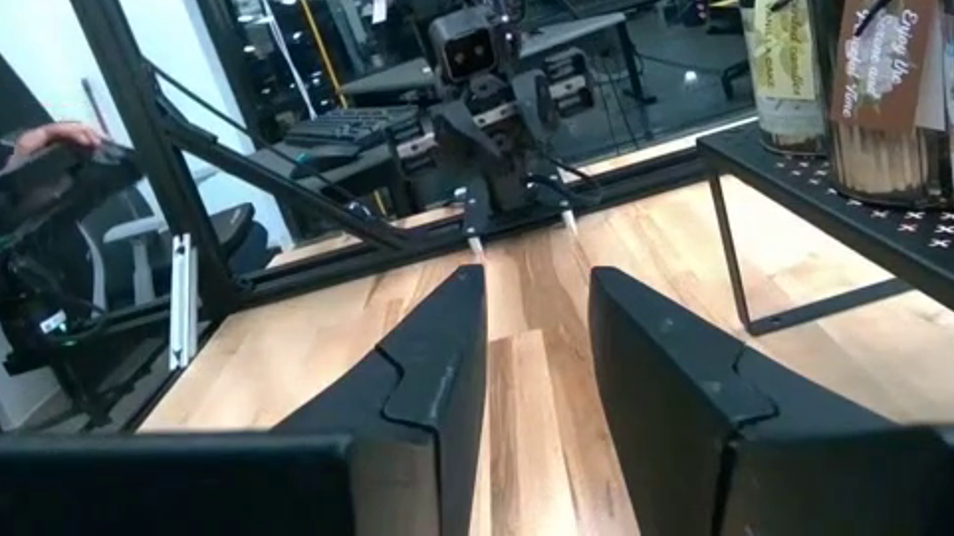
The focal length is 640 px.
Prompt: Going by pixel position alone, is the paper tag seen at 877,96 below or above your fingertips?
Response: above

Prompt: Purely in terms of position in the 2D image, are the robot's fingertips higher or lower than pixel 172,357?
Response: higher

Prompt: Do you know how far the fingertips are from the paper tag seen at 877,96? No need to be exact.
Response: 19 cm

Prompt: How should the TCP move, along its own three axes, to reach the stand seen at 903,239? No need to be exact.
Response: right 14 cm, down 4 cm and forward 11 cm

